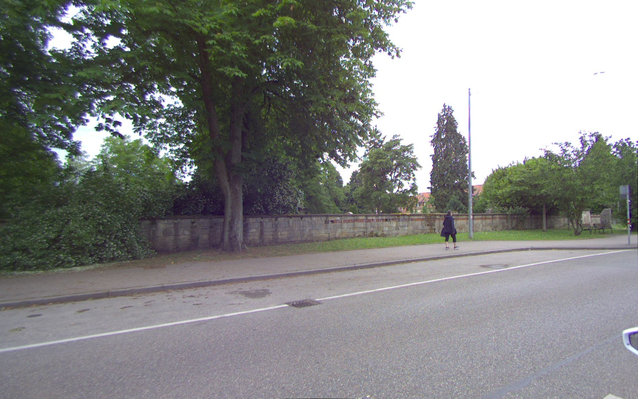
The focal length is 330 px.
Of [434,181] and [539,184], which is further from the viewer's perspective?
[434,181]

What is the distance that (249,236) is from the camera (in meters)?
14.6

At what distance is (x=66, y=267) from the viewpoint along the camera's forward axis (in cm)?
878

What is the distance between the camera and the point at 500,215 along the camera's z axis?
26687 mm

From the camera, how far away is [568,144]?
71.5 ft

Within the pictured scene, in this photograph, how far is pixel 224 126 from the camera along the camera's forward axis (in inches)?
564

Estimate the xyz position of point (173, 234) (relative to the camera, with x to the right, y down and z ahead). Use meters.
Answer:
(-5.88, 1.23, 12.98)

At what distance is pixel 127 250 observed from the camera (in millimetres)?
10564

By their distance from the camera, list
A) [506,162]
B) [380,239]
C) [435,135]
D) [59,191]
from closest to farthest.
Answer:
1. [59,191]
2. [380,239]
3. [506,162]
4. [435,135]

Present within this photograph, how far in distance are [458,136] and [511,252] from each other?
47.5m

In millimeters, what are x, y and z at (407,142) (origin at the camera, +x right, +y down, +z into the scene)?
(14633, -9643, 55683)

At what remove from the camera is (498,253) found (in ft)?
41.6

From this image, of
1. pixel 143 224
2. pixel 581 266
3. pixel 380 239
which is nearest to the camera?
pixel 581 266

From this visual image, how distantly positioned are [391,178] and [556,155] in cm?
3584

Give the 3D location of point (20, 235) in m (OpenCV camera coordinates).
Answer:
(-7.97, 0.84, 8.65)

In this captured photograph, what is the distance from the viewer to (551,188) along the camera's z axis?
77.4ft

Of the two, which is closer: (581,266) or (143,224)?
(581,266)

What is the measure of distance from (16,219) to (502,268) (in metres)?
13.7

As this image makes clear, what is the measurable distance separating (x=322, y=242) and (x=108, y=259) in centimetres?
791

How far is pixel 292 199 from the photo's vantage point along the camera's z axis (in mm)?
16537

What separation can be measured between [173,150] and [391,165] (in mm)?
48957

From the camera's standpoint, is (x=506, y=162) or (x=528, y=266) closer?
(x=528, y=266)

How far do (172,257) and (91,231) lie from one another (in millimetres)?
2290
